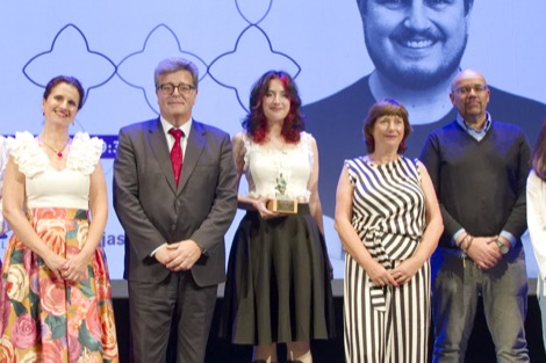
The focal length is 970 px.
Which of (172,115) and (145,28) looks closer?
(172,115)

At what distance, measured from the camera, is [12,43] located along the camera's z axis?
4778 millimetres

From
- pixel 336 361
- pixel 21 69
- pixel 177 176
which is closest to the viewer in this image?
pixel 177 176

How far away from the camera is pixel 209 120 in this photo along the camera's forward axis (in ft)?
15.9

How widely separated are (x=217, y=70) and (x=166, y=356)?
6.60 ft

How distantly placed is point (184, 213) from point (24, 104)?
189 cm

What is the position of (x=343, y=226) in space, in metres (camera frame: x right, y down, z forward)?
(0.24, 0.16, 3.37)

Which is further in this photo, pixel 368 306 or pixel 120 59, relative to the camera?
pixel 120 59

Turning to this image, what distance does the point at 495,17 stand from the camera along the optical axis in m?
5.03

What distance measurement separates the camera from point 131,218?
3.12 meters

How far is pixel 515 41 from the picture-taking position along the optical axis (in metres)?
5.03

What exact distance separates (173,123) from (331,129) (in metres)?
1.85

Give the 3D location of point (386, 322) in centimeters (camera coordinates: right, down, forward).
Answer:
(38, 48, 334)

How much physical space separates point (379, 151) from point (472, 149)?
0.42 metres

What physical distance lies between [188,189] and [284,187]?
0.33 meters

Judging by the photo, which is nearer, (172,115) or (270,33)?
(172,115)

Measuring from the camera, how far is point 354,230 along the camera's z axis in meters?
3.39

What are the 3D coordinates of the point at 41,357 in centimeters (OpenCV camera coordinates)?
(-72, 55, 295)

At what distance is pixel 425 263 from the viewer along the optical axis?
3.40 metres

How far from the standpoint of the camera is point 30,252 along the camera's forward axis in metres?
3.01

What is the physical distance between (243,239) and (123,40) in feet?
6.21

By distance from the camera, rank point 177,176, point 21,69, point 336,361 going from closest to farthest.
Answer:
point 177,176, point 21,69, point 336,361

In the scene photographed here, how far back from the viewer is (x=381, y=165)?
343 cm
